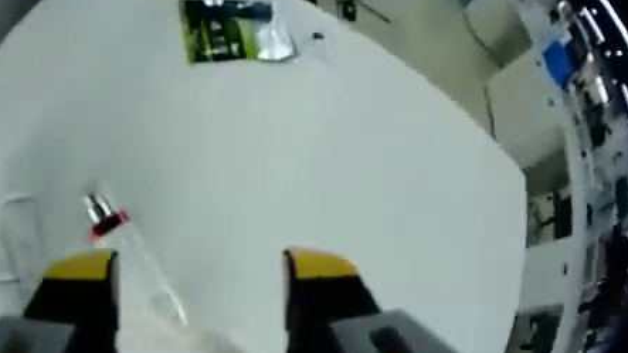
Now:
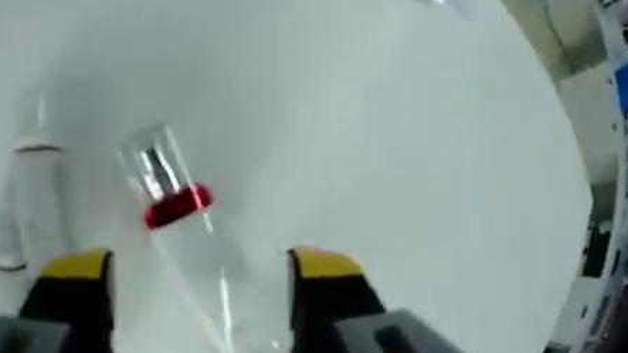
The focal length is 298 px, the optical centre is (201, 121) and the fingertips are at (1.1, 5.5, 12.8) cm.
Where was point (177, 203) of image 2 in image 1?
[109, 228]
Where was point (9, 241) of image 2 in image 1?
[6, 266]
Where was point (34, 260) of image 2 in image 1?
[28, 277]
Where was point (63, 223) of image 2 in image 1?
[42, 252]
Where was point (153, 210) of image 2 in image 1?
[95, 234]
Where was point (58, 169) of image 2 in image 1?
[37, 214]
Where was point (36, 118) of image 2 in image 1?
[19, 180]
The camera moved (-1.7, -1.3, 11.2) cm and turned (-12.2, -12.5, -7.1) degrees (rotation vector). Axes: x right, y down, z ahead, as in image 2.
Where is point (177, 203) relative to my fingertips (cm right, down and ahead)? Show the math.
Same point in image 1: (109, 228)
Lens distortion: too large to triangulate
Estimated depth ≈ 14.1 cm
Right of the camera = (x - centre x) · depth / focal length = (177 - 201) · 14.1 / 298 = -1.1 cm
Down from the camera = (y - centre y) · depth / focal length = (203 - 121) · 14.1 / 298 = 3.9 cm
Offset = (right, down, depth) - fingertips = (-1.1, 3.9, 14.1) - (1.1, 5.5, 12.8) = (-2.2, -1.6, 1.3) cm
Is that point where the fingertips would close? maybe
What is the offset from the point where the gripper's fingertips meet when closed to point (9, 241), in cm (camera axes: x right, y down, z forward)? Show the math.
Same point in image 1: (6, 266)
Lens distortion: too large to triangulate
Estimated depth ≈ 14.5 cm
Right of the camera ≈ -11.9 cm
Down from the camera ≈ 7.5 cm
Offset = (right, down, depth) - fingertips = (-11.9, 7.5, 14.5) - (1.1, 5.5, 12.8) = (-13.0, 2.0, 1.7) cm
Is that point where the fingertips would close? no
